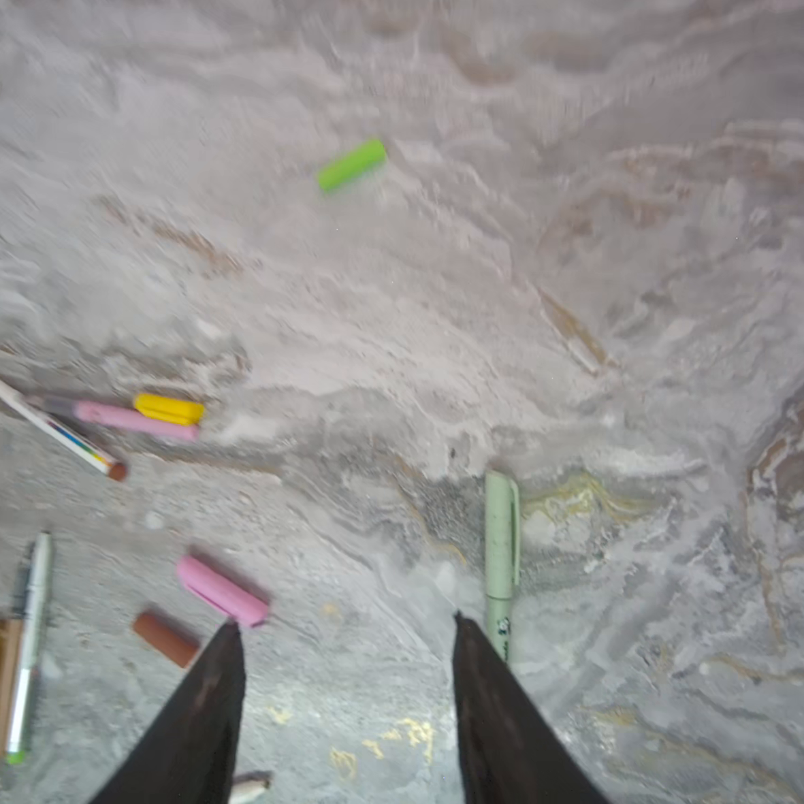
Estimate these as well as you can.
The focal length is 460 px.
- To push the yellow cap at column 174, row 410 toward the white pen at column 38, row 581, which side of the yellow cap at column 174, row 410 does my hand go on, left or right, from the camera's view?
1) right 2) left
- 1) right
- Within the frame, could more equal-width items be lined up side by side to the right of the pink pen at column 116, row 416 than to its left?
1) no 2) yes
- 2) yes
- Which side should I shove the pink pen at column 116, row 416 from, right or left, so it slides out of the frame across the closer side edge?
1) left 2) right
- 2) right
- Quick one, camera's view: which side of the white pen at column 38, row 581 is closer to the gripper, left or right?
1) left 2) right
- 2) right
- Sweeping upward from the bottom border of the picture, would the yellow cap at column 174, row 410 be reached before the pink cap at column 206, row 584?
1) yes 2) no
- 2) no
